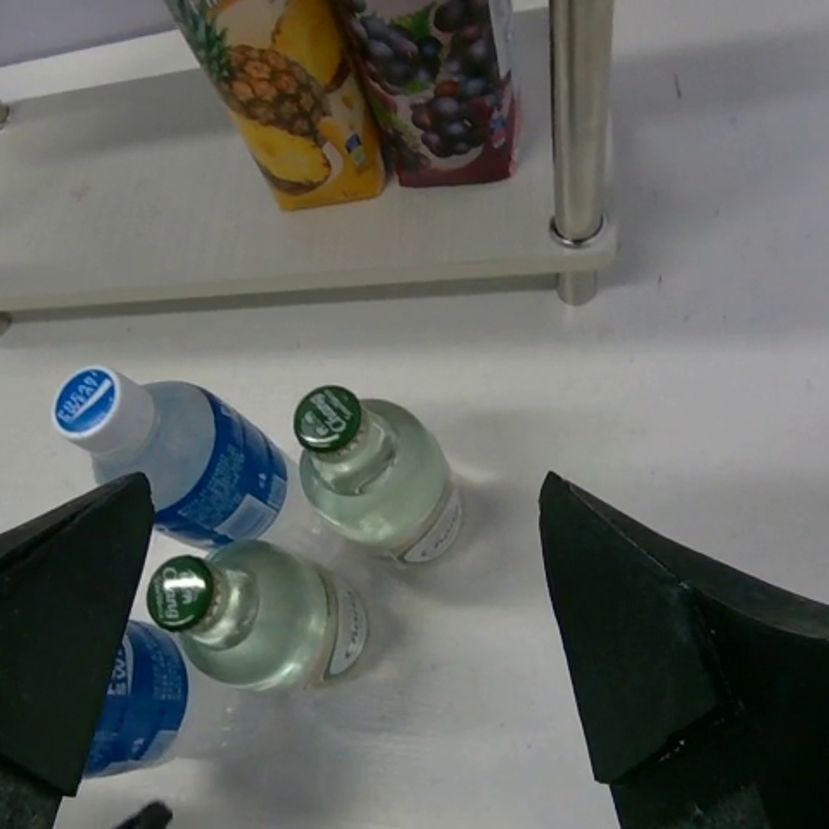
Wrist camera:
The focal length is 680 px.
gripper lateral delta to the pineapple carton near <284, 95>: Left: 4 cm
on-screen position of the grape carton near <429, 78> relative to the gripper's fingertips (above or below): Above
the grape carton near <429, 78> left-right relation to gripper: Right
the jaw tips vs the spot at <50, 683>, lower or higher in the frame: Higher
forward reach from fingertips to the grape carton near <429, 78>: 25 cm
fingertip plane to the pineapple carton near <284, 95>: 26 cm
